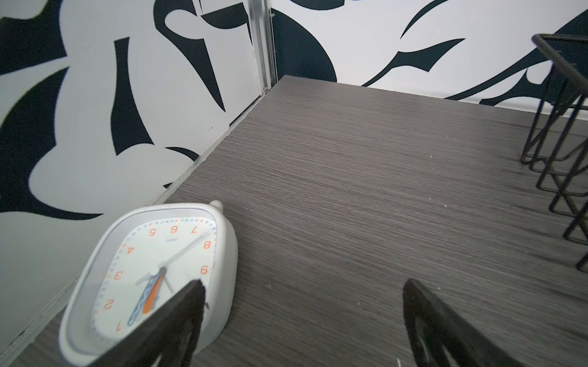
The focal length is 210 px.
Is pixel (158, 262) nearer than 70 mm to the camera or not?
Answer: no
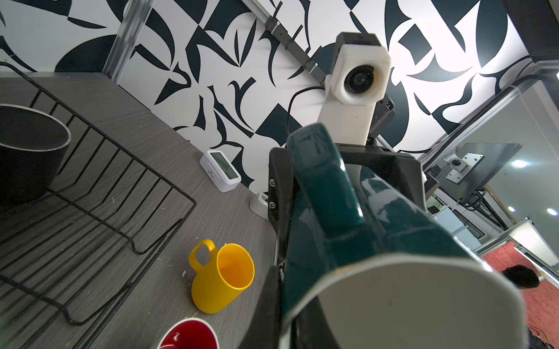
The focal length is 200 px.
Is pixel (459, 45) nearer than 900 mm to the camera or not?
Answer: yes
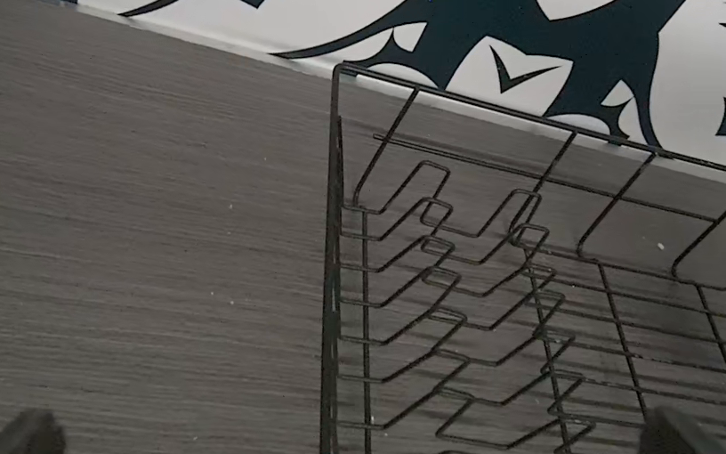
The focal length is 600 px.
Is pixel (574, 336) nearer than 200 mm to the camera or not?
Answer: no
